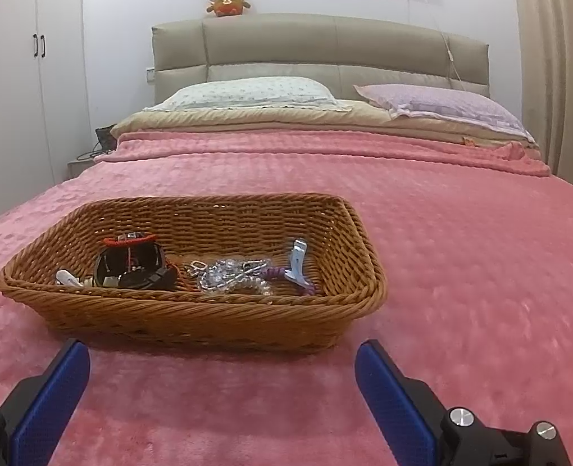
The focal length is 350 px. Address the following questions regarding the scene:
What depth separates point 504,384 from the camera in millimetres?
197

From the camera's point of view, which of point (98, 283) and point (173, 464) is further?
point (98, 283)

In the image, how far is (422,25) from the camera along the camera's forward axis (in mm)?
1704

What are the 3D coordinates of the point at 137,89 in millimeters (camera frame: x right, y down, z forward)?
(-852, -877, 1805)

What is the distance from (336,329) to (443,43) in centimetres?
197.8

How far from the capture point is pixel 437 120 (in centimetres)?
118.3

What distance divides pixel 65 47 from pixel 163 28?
0.59m

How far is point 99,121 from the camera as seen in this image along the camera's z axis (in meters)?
1.86

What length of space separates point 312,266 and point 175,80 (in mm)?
1619

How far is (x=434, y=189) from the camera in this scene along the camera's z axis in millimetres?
677

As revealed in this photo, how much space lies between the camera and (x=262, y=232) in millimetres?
355

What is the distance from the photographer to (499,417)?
0.17 meters

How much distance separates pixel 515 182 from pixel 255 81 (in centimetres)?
99.2

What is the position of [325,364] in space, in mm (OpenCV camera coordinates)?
(29, 89, 225)

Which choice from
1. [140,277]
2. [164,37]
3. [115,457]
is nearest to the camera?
[115,457]

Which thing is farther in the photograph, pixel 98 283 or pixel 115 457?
pixel 98 283

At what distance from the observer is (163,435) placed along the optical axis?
0.16m

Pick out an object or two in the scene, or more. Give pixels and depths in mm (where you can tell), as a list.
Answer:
- blue hair clip (298,261): 306 mm
- clear beaded bracelet (235,276)
- brown wicker basket (215,213): 353 mm
- pink blanket (480,309): 285 mm
- red cord (129,241)
